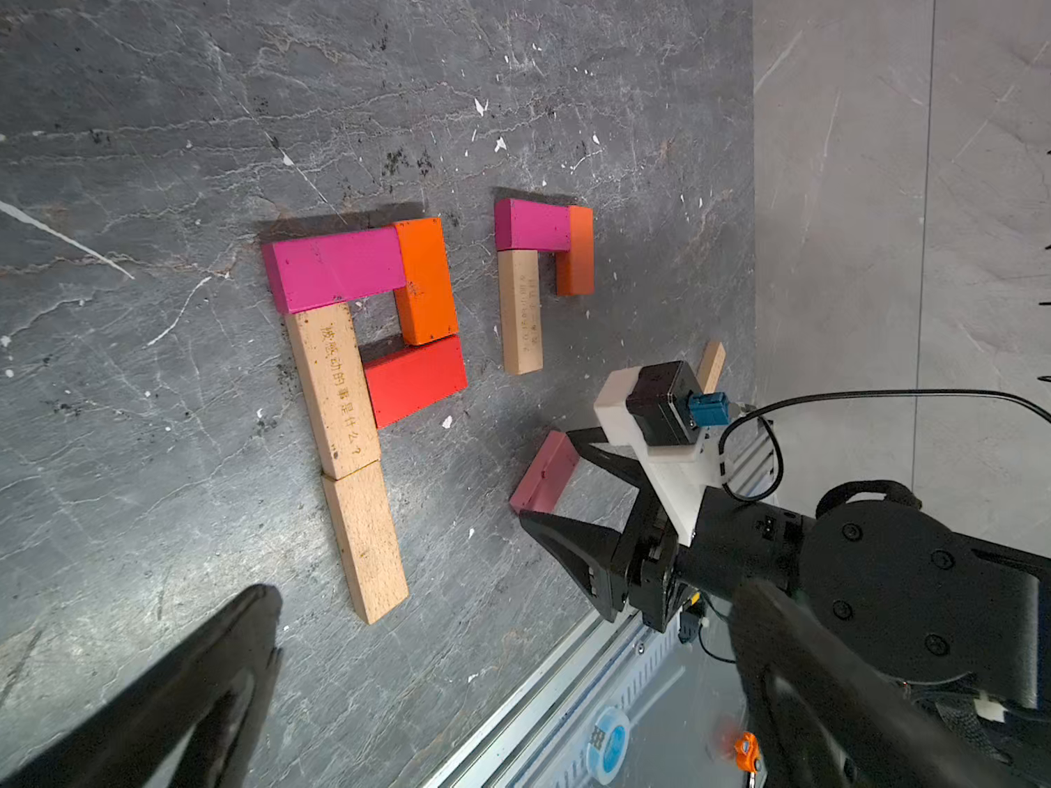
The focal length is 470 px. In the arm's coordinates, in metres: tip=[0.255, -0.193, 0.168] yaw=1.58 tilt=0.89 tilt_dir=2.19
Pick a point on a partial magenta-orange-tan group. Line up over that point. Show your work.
Partial magenta-orange-tan group: at (532, 226)
Going straight down, the gripper lands at: (257, 477)
Offset right in the image ≈ 0.156 m
Offset up in the image ≈ 0.125 m
Image right, in the arm's axes = (cos(yaw), sin(yaw)) = (cos(1.58), sin(1.58)) = (-0.009, 1.000)
Image up, in the arm's axes = (-sin(yaw), cos(yaw)) = (-1.000, -0.009)
Move = offset right · image right + offset up · image up = 0.156 · (-0.009, 1.000) + 0.125 · (-1.000, -0.009) = (-0.126, 0.155) m
Goal = tip + move = (0.255, -0.193) + (-0.126, 0.155) = (0.129, -0.038) m
Length of the move = √((-0.126)² + 0.155²) = 0.200 m
Lined up to begin with (within 0.02 m)? 0.200 ≥ 0.02, so no
